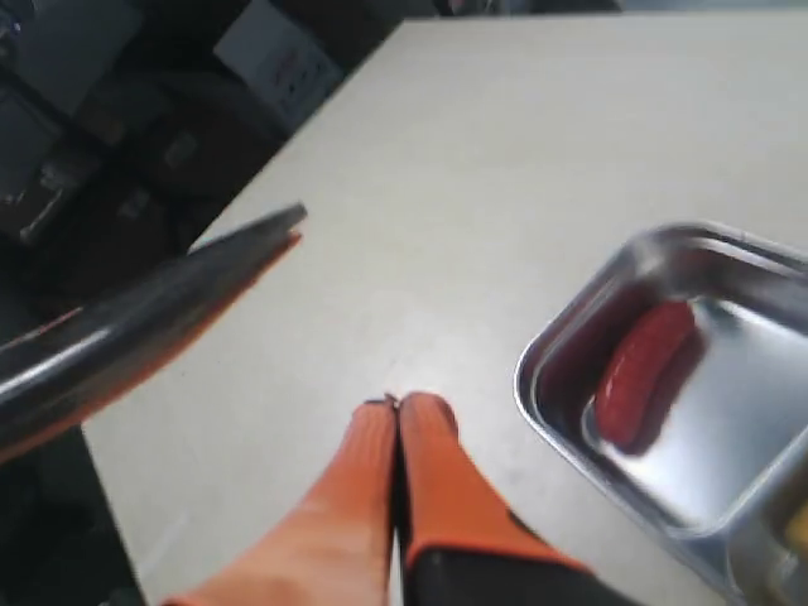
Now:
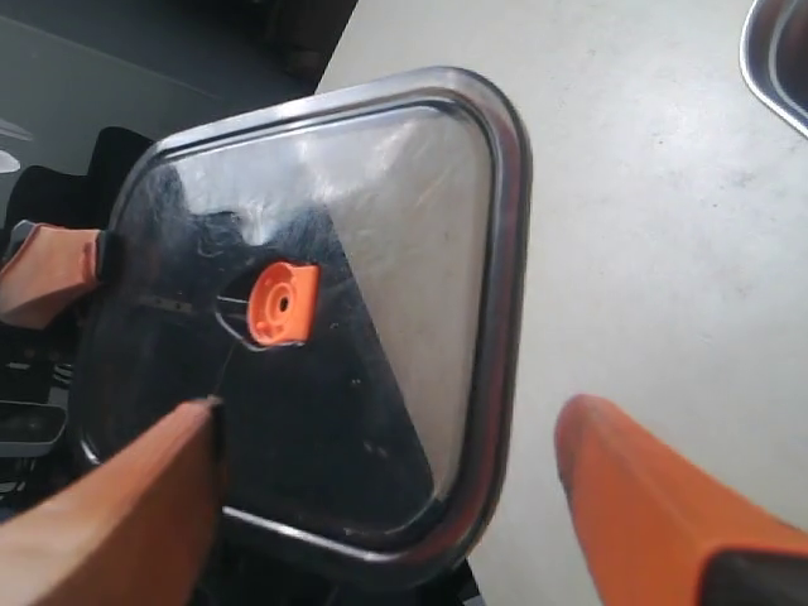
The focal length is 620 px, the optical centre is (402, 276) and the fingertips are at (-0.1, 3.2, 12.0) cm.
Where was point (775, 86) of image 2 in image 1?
[536, 414]
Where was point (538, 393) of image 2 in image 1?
out of view
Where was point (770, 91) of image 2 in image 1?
[533, 416]
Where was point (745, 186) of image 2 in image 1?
[515, 483]
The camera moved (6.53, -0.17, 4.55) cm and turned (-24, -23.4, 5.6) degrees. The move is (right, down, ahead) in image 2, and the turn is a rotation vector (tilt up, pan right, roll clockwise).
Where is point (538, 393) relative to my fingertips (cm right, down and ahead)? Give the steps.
In image 1: out of view, so can't triangulate
Estimated depth ~ 37.1 cm
Right of the camera = (x - centre x) * depth / focal length = (538 - 402) * 37.1 / 620 = 8.1 cm
Down from the camera = (y - centre y) * depth / focal length = (393 - 276) * 37.1 / 620 = 7.0 cm
From the fingertips = (right, down, depth) - fingertips = (8.1, 7.0, 37.1) - (-0.1, 3.2, 12.0) = (8.2, 3.8, 25.1) cm
Would closing now pinch that exact spot? no
